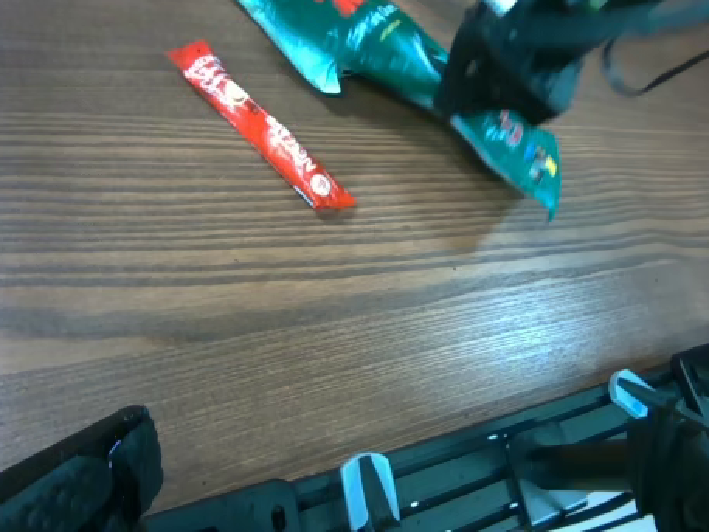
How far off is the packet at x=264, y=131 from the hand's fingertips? 27.7 cm
